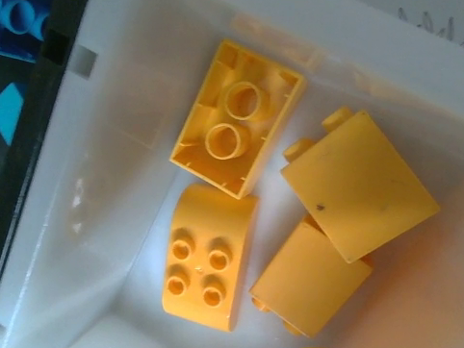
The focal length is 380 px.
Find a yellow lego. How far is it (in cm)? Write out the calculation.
Location: (247, 96)
Edges: (203, 179), (266, 59)
Size in pixels = √((266 − 203)² + (179 − 59)²) = 136 px
Actual size ≈ 4.8 cm
Distance from the camera = focal length × actual size ÷ size in pixels = 380 × 4.8 ÷ 136 = 13.4 cm
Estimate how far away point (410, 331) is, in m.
0.106
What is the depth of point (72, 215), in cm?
11.4
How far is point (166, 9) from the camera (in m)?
0.096
